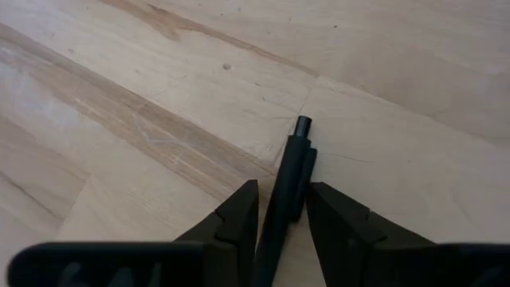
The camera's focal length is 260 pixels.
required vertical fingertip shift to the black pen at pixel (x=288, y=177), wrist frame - up: 18 mm
